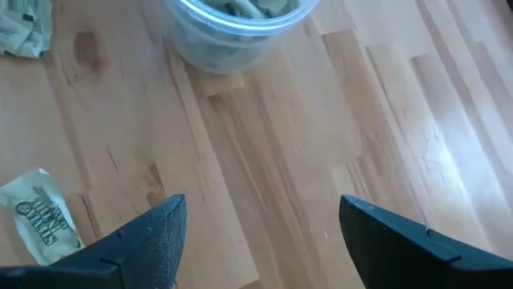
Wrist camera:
Q: Check whether the cup sits less than 73 mm away from the jaw tips. (yes/no)
A: No.
Q: Check whether the sachet sits less than 380 mm away from the jaw tips. (yes/no)
A: Yes.
